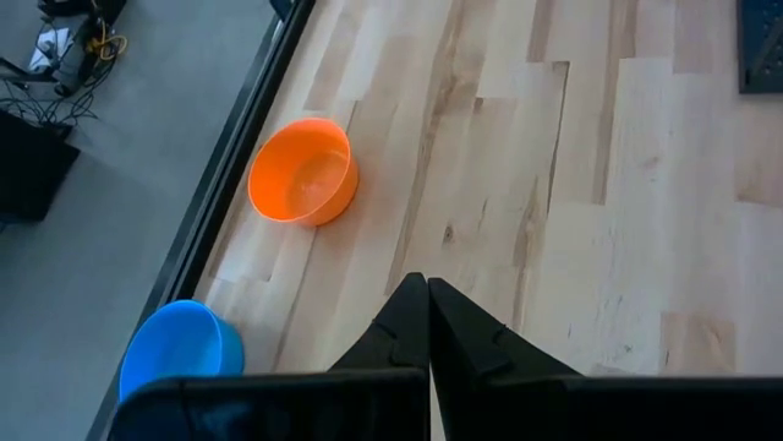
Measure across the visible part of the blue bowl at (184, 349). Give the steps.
True size ≈ 11.4 cm
Edge pixels: (124, 357), (236, 331)
Apparent size = sqrt((236 - 124)^2 + (357 - 331)^2) = 115 px
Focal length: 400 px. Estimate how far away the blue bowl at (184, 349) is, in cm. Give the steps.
Distance = focal length * true size / apparent size = 400 * 11.4 / 115 = 39.7 cm
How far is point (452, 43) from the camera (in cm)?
46.0
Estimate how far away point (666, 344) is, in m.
0.282
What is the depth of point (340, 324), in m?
0.375
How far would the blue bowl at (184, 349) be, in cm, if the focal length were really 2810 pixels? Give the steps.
Distance = focal length * true size / apparent size = 2810 * 11.4 / 115 = 278.6 cm
